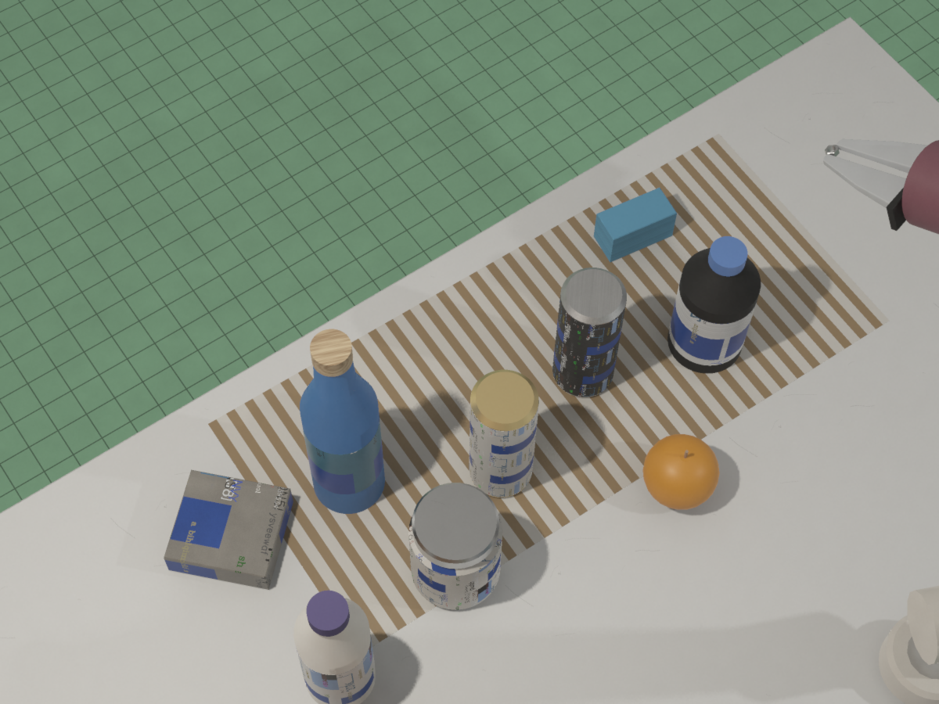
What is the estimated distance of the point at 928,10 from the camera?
2465mm

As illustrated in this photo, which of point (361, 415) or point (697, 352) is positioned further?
point (697, 352)

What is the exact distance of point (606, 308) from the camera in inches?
51.45

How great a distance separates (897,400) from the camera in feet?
4.659

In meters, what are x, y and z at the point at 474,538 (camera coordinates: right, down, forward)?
(0.004, 0.141, 1.247)

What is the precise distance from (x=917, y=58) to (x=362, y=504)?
55.70 inches

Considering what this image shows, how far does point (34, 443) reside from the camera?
210.9 cm

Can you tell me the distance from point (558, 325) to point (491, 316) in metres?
0.120

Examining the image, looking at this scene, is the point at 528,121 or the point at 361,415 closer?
the point at 361,415

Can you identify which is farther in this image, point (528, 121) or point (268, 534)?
point (528, 121)

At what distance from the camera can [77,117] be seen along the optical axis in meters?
2.358

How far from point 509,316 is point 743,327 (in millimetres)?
210

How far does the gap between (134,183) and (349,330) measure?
0.953 meters

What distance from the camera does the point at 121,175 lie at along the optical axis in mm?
2310

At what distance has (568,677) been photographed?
129.9 centimetres

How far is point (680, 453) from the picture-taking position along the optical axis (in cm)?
133.1

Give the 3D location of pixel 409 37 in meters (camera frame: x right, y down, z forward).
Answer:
(-0.088, -0.465, 2.433)
